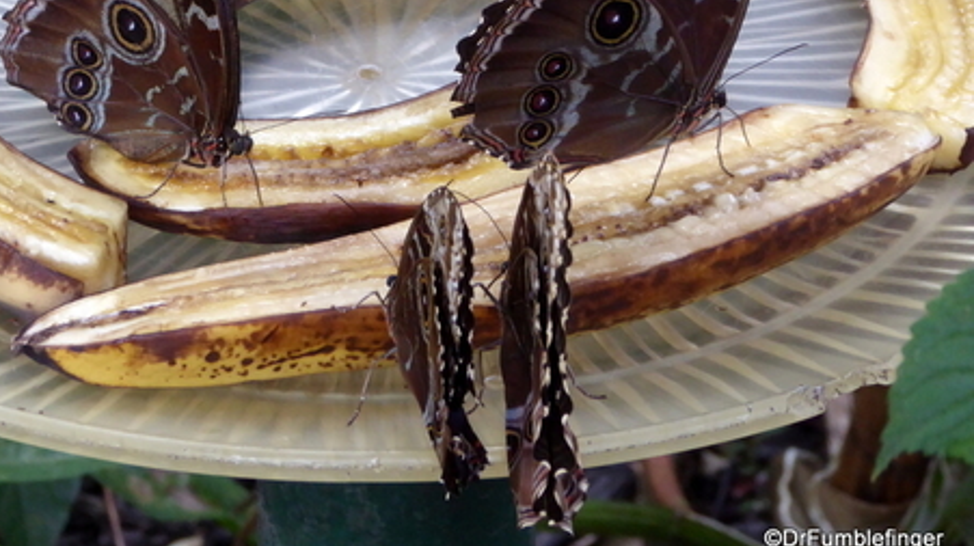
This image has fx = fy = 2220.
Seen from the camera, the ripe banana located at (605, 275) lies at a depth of 15.4 inches.
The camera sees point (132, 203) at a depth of 16.7 inches.
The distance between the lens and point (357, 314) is 15.1 inches.
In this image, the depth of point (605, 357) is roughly 15.5 inches.
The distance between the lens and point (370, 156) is 17.2 inches.
